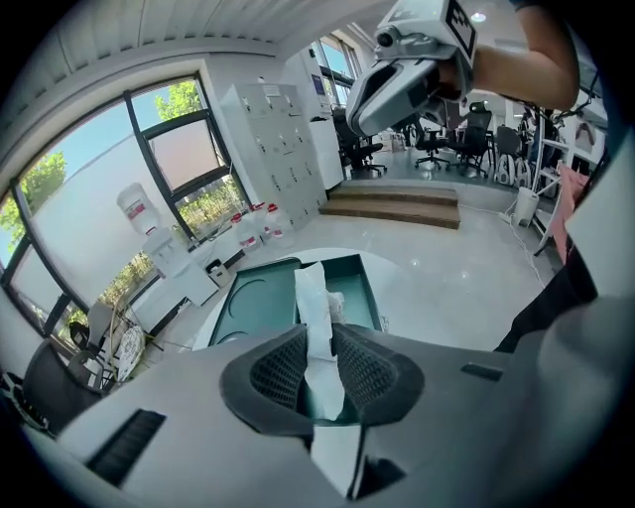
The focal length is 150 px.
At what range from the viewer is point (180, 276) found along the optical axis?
1.207 m

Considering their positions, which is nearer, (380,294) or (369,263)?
(380,294)

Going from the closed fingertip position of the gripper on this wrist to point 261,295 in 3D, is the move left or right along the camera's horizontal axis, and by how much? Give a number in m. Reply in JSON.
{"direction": "left", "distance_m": 0.105}

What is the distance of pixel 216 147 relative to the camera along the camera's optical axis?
5.593 feet

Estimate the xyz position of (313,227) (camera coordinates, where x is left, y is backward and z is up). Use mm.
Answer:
(60, -2173, 346)

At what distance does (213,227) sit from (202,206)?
0.345 metres

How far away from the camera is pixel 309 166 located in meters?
2.074

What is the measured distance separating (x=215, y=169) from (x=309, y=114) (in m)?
1.664

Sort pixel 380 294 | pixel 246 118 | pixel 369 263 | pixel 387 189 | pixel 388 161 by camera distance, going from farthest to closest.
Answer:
pixel 388 161 > pixel 387 189 > pixel 246 118 > pixel 369 263 > pixel 380 294

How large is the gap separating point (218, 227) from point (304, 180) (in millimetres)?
1444

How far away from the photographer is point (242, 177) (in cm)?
198.3

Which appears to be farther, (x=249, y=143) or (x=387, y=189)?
(x=387, y=189)

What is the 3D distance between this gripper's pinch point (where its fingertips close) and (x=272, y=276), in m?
0.188

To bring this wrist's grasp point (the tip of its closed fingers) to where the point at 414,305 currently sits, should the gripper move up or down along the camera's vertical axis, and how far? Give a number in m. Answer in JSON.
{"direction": "down", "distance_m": 0.043}

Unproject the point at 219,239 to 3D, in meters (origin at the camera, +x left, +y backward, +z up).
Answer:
(1.288, -1.783, 0.155)

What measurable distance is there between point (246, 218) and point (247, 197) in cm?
60.8

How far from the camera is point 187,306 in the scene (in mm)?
1475

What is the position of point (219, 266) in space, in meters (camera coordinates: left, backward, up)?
(1.130, -1.563, -0.176)

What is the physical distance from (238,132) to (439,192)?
8.897 ft

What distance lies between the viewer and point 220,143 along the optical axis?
1688 mm

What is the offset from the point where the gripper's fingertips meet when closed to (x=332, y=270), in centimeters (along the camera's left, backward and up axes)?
(-2.5, -20.1, 1.3)

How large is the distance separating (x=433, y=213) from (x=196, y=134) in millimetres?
3280

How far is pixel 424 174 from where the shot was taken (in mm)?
2063

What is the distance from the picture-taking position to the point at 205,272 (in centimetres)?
151.0

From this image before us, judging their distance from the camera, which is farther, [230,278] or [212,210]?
[212,210]

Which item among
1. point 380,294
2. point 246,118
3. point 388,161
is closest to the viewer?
point 380,294

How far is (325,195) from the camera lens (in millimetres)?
2526
